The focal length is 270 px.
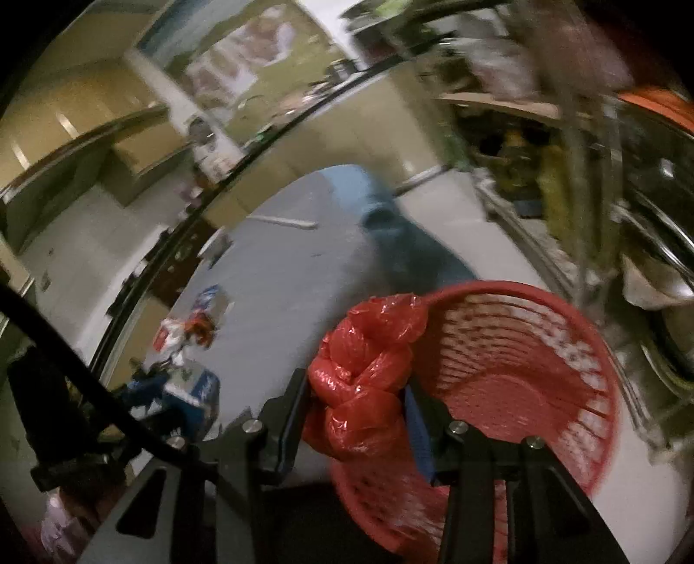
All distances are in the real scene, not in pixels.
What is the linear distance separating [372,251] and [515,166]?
0.581 m

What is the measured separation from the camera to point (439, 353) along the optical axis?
0.284 metres

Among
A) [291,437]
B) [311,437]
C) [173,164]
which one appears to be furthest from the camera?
[173,164]

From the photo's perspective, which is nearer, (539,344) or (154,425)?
(154,425)

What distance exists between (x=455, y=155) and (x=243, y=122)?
1620 mm

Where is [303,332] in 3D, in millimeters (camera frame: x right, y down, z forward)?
(-45, 26, 247)

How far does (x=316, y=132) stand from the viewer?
1.280 m

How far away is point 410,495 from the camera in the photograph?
20.2cm

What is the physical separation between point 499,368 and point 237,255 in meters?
0.590

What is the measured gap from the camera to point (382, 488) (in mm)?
199

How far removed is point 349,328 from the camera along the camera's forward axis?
11.6 centimetres

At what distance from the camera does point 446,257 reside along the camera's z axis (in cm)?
39.4

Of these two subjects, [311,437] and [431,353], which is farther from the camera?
[431,353]

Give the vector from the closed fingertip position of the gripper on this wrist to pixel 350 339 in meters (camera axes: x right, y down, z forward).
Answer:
(-0.001, -0.022, -0.017)

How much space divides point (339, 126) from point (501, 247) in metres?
1.070

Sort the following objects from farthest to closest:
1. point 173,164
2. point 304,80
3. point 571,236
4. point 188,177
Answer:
1. point 188,177
2. point 173,164
3. point 304,80
4. point 571,236

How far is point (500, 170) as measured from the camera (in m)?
0.594

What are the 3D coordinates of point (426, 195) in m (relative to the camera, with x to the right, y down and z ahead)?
(0.433, -0.633, 1.412)

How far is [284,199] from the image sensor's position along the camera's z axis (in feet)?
2.153

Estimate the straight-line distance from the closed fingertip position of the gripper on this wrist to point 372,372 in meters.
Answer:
0.026

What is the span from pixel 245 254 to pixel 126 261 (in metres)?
1.357

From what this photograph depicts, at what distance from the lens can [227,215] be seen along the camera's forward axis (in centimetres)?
144.1

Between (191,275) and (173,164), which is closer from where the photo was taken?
(191,275)

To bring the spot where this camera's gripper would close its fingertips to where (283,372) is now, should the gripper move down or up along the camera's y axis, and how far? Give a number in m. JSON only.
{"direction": "down", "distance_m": 0.026}

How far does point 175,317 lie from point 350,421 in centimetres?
83.3

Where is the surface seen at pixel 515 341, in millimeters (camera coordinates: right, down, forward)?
(171, 38, 239)

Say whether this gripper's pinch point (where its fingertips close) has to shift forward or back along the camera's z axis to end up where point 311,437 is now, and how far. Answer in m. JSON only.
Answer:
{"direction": "back", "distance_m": 0.026}
